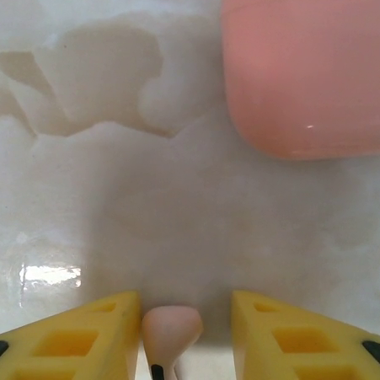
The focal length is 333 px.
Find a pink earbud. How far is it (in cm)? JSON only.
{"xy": [171, 328], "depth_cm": 8.6}
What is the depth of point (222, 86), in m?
0.080
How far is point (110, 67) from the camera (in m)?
0.080
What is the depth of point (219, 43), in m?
0.078
